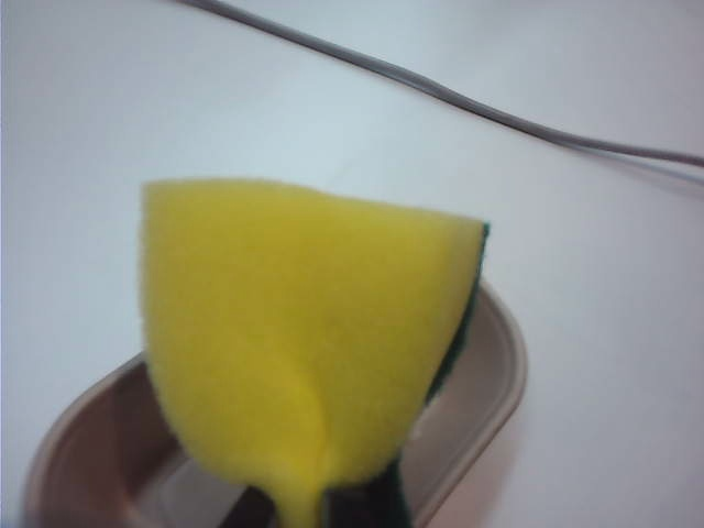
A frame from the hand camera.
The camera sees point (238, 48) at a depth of 33.8 centimeters.
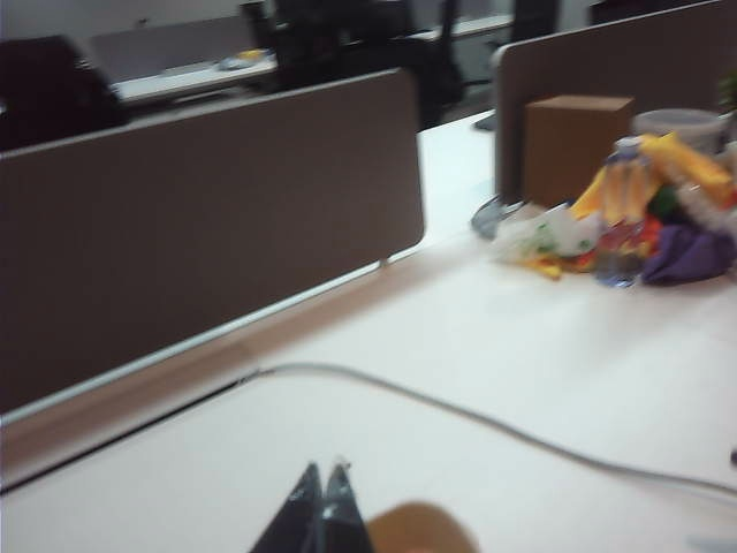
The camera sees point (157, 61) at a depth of 358.3 centimeters.
